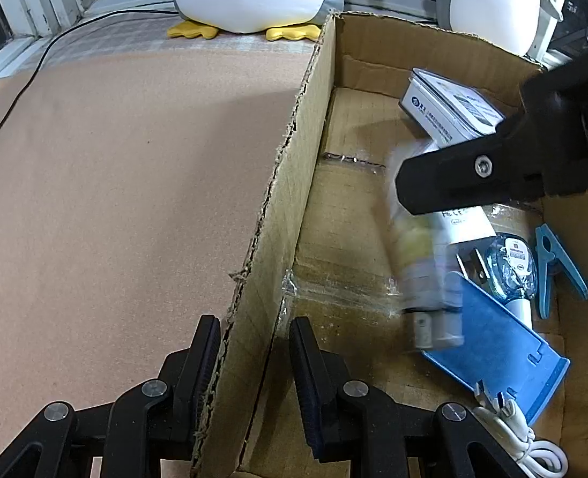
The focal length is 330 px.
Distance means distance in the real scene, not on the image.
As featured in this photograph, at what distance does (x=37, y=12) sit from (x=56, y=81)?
0.732 ft

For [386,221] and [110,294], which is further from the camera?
[386,221]

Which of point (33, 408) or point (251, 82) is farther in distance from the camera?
point (251, 82)

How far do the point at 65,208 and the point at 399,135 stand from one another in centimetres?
21.5

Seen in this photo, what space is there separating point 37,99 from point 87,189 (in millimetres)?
178

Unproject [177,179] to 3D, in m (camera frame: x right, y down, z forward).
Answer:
(-0.067, -0.034, 0.178)

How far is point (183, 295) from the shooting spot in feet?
0.469

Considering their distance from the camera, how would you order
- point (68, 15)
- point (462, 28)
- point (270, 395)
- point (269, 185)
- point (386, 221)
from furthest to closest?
point (68, 15)
point (462, 28)
point (386, 221)
point (270, 395)
point (269, 185)

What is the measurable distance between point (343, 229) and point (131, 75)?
23.6cm

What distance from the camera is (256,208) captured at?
0.169m

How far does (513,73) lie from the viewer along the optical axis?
0.588 feet

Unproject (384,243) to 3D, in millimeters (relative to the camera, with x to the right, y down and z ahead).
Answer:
(44, 2, 157)

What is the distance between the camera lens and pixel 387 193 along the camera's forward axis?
173mm

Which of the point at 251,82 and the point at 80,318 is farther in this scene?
the point at 251,82

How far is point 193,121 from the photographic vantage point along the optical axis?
207 millimetres

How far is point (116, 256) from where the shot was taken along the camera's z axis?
151 mm

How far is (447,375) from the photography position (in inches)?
4.76

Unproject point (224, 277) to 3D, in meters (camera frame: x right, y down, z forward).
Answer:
(-0.032, 0.018, 0.149)

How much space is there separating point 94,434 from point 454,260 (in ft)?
0.476

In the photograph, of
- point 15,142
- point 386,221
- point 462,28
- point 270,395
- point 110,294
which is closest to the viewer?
point 270,395

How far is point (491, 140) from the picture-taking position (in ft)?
0.235

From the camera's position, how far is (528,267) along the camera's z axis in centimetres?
13.2

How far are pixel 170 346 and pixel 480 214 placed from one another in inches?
6.18
